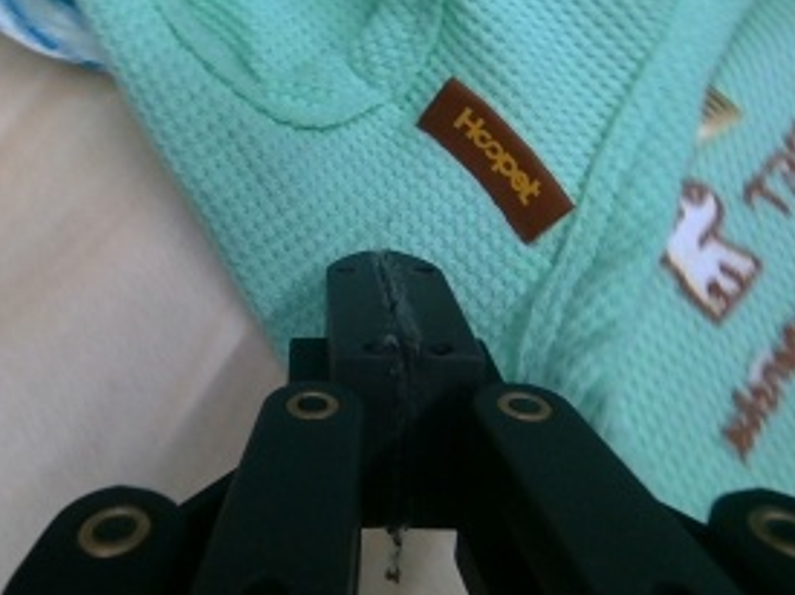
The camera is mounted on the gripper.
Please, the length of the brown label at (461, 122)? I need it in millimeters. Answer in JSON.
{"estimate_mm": 28}
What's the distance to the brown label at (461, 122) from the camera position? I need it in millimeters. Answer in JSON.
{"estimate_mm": 103}
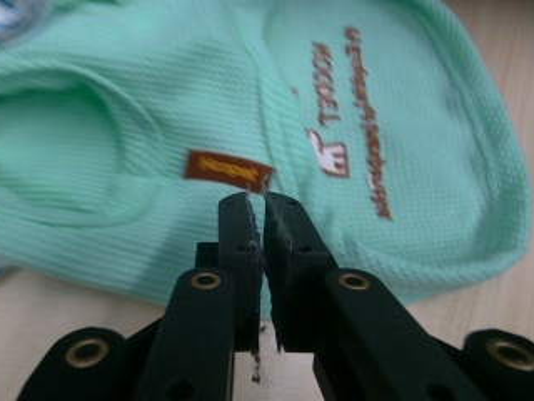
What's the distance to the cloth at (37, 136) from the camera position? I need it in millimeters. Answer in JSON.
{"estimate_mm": 118}
